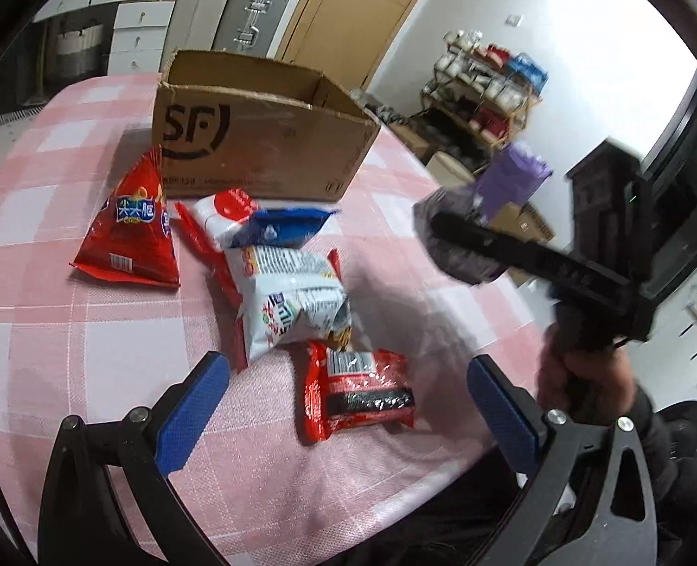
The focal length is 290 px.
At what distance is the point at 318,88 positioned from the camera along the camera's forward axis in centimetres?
37.2

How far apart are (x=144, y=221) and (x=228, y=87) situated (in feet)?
0.97

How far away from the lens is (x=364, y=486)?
0.16 meters

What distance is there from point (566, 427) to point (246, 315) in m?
0.16

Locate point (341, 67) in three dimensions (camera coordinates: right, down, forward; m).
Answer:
(-0.073, -2.289, 2.428)

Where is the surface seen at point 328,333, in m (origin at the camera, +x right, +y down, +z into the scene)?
(-0.014, 0.036, 0.198)

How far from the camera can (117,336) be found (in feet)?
0.49

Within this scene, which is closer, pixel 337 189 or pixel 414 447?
pixel 414 447

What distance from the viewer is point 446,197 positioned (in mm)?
176

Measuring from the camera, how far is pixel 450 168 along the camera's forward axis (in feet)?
4.60

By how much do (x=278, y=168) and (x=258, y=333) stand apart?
7.78 inches

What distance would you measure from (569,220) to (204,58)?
220.1 centimetres

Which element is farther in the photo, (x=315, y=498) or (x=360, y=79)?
(x=360, y=79)

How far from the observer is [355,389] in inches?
7.00

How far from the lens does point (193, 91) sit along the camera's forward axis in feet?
0.56

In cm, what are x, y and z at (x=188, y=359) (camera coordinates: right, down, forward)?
(-10.7, 5.3, 16.7)

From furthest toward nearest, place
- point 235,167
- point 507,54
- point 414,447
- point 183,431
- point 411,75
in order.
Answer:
point 411,75 → point 507,54 → point 235,167 → point 414,447 → point 183,431

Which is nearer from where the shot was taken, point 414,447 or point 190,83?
point 414,447

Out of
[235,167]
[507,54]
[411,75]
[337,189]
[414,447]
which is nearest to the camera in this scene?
[414,447]

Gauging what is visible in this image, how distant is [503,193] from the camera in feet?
5.29

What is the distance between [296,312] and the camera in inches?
6.67

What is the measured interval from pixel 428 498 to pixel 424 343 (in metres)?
0.15

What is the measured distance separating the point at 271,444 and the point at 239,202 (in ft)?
0.63
